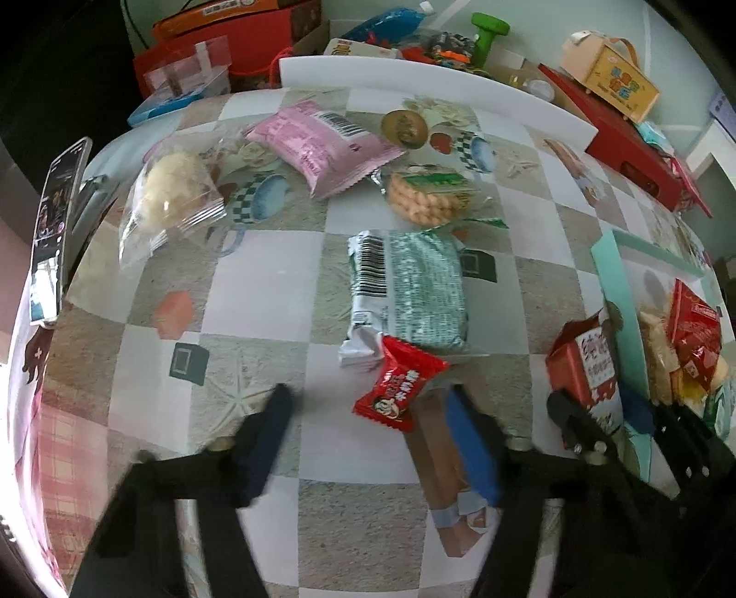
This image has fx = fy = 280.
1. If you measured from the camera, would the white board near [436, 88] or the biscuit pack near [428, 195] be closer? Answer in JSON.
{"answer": "biscuit pack"}
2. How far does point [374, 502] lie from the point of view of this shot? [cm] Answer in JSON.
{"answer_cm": 11.3}
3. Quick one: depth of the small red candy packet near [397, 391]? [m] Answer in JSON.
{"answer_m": 0.115}
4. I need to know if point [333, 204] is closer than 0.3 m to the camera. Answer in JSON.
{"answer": true}
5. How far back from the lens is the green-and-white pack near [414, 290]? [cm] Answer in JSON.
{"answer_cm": 12.2}
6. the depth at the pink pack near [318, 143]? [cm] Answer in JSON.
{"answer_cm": 14.4}
